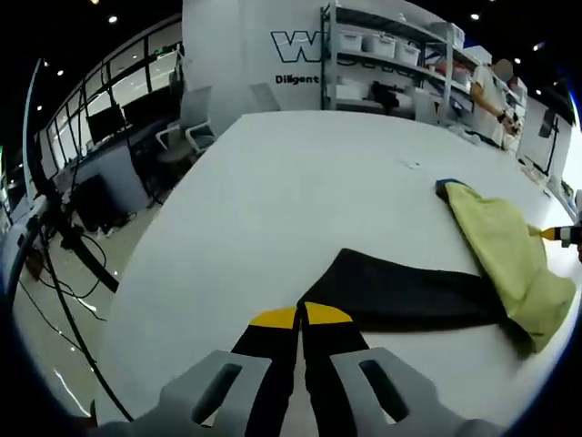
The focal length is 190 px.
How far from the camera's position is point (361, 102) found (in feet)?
5.337

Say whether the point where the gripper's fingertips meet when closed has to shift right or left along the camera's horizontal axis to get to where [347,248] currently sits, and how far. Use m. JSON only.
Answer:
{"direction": "right", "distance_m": 0.055}

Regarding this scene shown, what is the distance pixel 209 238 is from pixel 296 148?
279 mm

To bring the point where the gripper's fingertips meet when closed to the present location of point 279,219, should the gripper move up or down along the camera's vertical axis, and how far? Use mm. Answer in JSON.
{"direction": "up", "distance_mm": 49}

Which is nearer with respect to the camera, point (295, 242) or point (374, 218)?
point (295, 242)

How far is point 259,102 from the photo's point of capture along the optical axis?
4.521ft

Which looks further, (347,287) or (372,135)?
(372,135)

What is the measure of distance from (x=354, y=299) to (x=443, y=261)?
0.409 feet

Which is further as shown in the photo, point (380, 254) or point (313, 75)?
point (313, 75)

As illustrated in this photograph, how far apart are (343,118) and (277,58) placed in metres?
1.926

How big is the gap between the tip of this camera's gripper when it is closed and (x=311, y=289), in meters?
0.027

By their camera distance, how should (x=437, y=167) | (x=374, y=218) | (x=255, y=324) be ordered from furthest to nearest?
(x=437, y=167)
(x=374, y=218)
(x=255, y=324)

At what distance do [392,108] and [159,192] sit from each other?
261.0 centimetres

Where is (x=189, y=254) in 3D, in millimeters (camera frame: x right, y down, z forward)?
(-117, 40, 188)

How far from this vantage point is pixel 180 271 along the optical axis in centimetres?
17.1

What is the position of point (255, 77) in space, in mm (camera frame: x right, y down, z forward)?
(-493, -1708, 1860)

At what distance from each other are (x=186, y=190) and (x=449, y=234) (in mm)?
407

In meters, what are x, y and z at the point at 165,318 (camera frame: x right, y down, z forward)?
(-0.119, 0.091, 0.130)

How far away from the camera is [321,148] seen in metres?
0.395

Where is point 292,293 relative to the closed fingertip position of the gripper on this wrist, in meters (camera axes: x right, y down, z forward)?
(0.000, 0.013, 0.031)

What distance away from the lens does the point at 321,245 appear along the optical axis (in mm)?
194

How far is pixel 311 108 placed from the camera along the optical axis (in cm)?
217.5

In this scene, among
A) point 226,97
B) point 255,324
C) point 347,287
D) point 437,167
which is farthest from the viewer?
point 226,97

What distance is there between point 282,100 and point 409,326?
2.532 metres

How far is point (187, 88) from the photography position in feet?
4.899

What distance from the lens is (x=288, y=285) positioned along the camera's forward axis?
0.530 ft

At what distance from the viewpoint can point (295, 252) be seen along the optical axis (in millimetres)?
189
